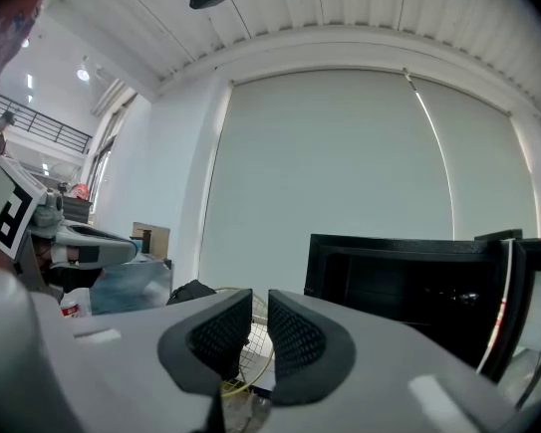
depth reading for the point at x=270, y=196: 976 millimetres
camera depth of the point at x=241, y=222: 1009 millimetres
the point at x=203, y=108 / the point at x=281, y=111 distance: 650 millimetres
distance camera to the point at x=203, y=108: 1027 millimetres
lens-to-point at x=257, y=330 distance: 825 millimetres
